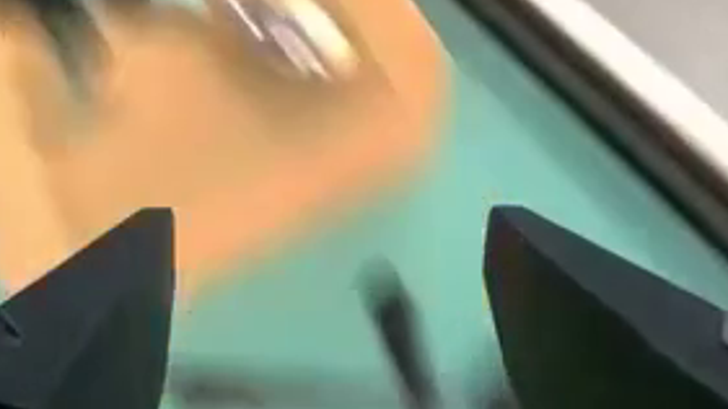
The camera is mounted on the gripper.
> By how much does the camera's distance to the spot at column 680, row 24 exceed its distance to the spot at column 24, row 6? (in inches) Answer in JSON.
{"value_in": 43}
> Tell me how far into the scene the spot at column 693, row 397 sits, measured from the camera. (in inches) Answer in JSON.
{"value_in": 3}
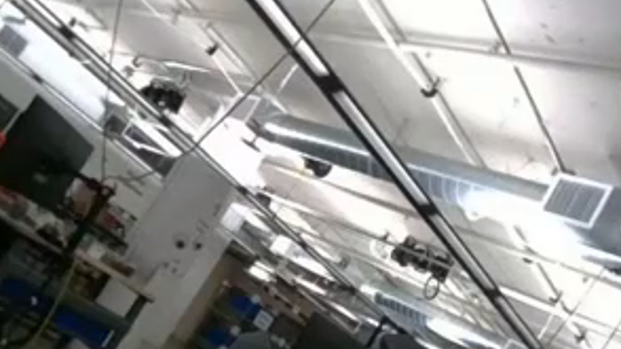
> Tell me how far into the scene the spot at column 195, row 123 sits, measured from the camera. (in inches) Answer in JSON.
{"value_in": 237}
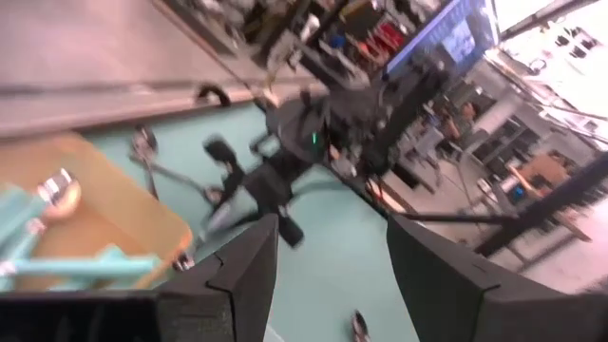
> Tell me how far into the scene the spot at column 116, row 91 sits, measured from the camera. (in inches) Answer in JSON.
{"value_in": 73}
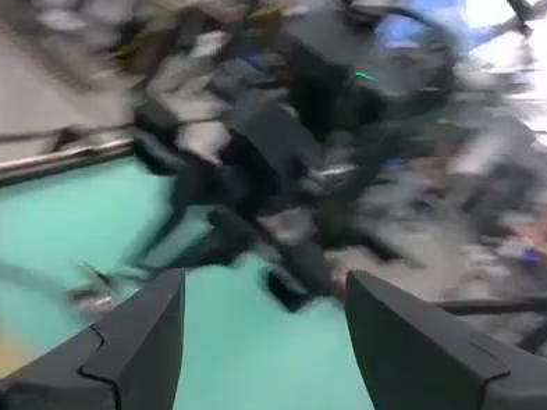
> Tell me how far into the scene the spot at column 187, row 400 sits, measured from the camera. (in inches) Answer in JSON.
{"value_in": 15}
